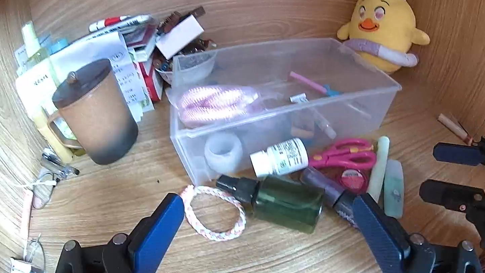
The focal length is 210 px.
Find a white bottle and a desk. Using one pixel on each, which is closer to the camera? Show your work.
White bottle: at (280, 156), depth: about 18.3 cm
Desk: at (269, 272), depth: about 14.5 cm
Comparison: 14.5 < 18.3
Answer: desk
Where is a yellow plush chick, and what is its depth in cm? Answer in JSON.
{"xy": [381, 26], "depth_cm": 30.1}
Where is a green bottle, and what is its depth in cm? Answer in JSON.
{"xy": [285, 203], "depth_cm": 15.2}
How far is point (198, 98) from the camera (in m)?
0.148
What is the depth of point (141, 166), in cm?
21.7
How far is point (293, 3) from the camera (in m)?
0.353
